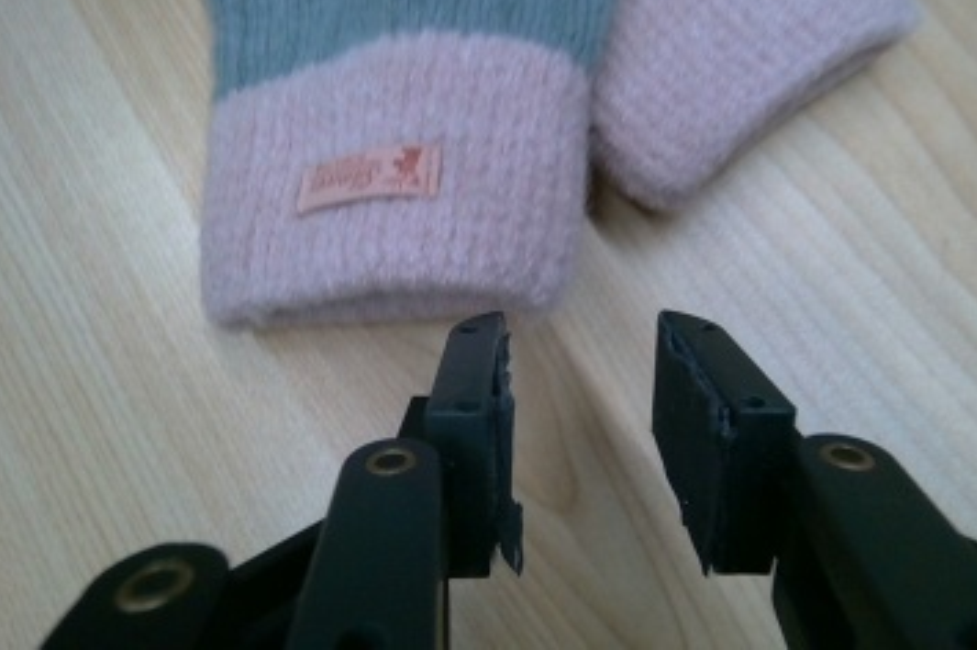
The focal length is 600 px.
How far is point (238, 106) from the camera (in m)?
0.13
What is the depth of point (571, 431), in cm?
12.7
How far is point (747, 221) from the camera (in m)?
0.14
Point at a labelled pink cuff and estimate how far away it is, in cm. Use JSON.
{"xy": [392, 183], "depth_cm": 11.8}
